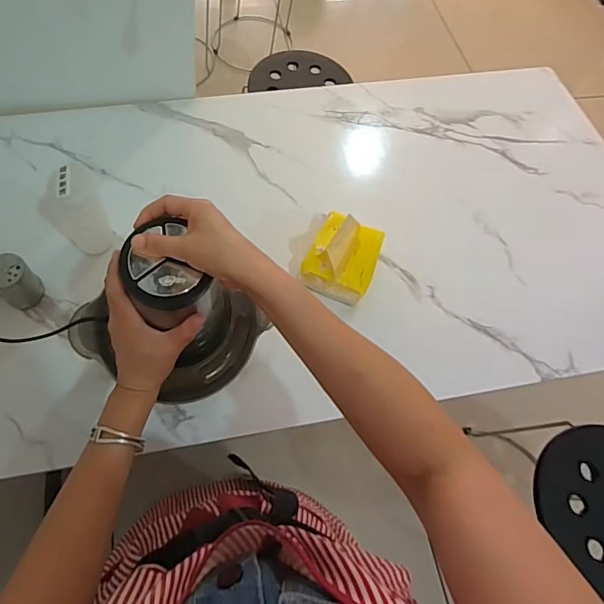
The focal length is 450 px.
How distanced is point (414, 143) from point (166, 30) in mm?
492

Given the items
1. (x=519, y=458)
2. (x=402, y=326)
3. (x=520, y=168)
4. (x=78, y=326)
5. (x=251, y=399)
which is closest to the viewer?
(x=78, y=326)

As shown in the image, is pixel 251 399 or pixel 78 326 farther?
pixel 251 399

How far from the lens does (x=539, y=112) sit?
3.019 ft

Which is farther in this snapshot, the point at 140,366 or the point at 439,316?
the point at 439,316

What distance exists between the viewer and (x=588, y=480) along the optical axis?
101.9 centimetres

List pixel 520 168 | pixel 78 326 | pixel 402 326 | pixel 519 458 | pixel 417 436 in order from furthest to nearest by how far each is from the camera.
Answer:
pixel 519 458, pixel 520 168, pixel 402 326, pixel 78 326, pixel 417 436

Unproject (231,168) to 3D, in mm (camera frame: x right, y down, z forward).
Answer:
(-123, -232, 744)

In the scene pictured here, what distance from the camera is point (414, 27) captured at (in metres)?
1.908

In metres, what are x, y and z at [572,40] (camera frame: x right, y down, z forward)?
(1.229, -1.220, 2.137)

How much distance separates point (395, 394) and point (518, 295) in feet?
1.637

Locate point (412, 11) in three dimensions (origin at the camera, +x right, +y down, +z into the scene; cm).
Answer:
(51.2, -135.5, 200.9)

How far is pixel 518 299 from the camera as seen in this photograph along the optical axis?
30.50 inches

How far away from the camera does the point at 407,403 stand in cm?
36.2

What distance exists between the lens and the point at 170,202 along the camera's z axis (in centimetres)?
38.2

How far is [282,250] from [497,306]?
0.333 meters

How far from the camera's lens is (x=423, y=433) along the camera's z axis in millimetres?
361

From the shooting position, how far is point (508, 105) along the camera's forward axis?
0.919m

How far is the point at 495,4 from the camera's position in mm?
2249

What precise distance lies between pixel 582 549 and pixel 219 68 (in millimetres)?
1736

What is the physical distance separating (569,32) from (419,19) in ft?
2.331

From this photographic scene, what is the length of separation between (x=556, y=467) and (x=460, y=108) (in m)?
0.700

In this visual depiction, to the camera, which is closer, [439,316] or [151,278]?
[151,278]
